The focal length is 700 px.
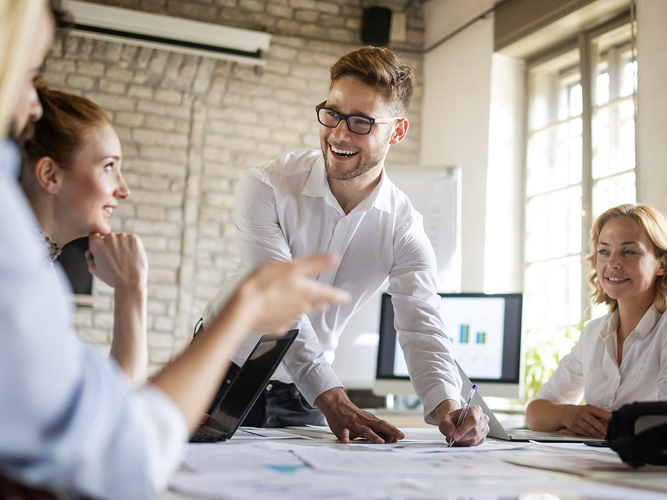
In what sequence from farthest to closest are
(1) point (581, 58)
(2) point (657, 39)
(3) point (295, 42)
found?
(3) point (295, 42)
(1) point (581, 58)
(2) point (657, 39)

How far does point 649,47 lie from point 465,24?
6.21 feet

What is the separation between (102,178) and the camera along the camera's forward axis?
1498 mm

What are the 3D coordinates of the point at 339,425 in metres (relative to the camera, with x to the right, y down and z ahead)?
(0.01, 0.38, 1.55)

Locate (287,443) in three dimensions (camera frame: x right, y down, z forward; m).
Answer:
(-0.09, 0.37, 1.33)

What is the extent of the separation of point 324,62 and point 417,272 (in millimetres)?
4198

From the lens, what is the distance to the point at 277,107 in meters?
5.70

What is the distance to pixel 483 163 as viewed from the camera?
5.34 m

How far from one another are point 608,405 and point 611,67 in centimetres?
314

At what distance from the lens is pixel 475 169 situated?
5413 millimetres

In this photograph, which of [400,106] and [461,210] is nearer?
[400,106]

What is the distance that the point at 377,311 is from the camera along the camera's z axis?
185 inches

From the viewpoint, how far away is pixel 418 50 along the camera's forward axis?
6.19 meters

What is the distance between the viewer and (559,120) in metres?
5.23

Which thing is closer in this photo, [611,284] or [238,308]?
[238,308]

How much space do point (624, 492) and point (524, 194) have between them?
470 cm

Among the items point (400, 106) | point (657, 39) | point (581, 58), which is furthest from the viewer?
point (581, 58)

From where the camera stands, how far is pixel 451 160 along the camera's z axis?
5.70m

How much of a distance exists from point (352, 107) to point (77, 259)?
355 centimetres

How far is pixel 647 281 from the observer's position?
2.40 meters

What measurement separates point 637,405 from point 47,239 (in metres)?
1.13

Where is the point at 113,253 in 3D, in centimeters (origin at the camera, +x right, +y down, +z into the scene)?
(-48, 1, 151)

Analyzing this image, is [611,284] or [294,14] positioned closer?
[611,284]
